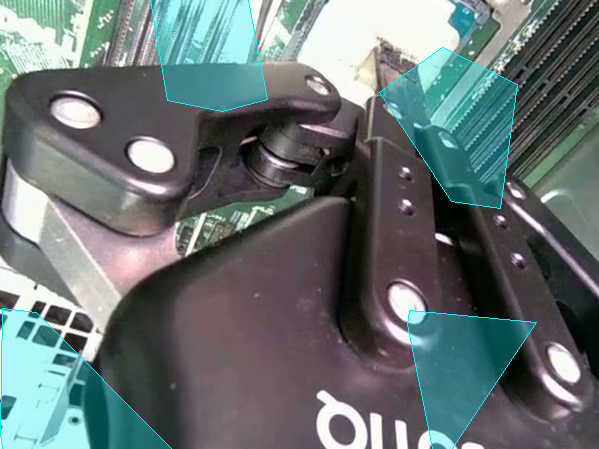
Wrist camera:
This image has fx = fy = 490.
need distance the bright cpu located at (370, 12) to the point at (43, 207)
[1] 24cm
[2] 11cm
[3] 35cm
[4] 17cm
2
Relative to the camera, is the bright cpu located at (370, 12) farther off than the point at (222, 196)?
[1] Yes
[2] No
1
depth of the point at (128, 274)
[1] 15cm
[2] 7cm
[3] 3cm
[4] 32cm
2
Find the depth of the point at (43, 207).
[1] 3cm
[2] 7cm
2
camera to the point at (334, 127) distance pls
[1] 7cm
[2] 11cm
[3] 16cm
2
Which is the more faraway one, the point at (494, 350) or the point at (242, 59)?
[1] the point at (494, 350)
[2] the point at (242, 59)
2
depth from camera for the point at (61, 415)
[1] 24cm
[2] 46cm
1
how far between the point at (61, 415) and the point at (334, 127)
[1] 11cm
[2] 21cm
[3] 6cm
2
